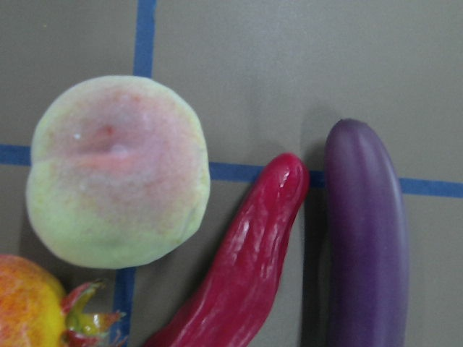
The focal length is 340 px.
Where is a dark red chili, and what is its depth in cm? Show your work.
Position in the image: (224, 314)
Edges: (218, 250), (276, 289)
Size in the image = sqrt((276 - 218)^2 + (289 - 250)^2) = 70 px
Physical size: about 3.4 cm
Depth = focal length * physical size / size in the image = 340 * 3.4 / 70 = 16.5 cm
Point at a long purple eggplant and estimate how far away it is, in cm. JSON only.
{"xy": [369, 234], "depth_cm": 17.2}
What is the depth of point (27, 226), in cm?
16.9
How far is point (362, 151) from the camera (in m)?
0.178
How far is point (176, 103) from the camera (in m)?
0.130
